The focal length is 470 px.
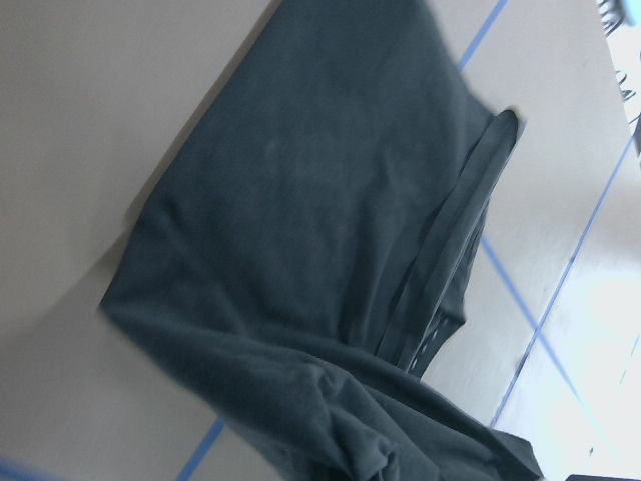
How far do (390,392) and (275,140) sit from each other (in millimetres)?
231

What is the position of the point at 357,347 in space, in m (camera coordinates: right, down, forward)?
(0.032, 0.093, 0.416)

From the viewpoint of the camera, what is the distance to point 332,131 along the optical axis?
1.222 feet

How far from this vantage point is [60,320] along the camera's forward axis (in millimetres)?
281

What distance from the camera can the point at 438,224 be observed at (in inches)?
18.22

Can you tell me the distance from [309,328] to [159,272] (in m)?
0.14

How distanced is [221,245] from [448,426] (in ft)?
0.82

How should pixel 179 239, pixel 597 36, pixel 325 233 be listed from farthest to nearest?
1. pixel 597 36
2. pixel 325 233
3. pixel 179 239

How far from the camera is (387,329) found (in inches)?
17.56

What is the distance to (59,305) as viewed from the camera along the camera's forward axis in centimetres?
27.9

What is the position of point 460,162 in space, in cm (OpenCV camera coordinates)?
(14.2, -8.2, 47.5)

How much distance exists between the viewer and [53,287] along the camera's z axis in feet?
0.90

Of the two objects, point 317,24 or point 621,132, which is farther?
point 621,132

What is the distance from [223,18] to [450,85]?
0.23 metres

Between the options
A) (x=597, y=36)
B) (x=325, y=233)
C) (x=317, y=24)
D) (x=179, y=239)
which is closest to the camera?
(x=179, y=239)

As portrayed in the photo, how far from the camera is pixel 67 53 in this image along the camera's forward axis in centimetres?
25.9

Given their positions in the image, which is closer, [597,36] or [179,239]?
[179,239]

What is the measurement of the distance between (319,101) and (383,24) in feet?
0.30

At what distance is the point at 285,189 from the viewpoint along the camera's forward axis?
355 mm

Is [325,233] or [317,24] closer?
[317,24]

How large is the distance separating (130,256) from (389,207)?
0.23 meters

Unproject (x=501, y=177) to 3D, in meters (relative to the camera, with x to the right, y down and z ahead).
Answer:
(0.207, -0.075, 0.535)

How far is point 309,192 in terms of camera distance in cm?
37.0
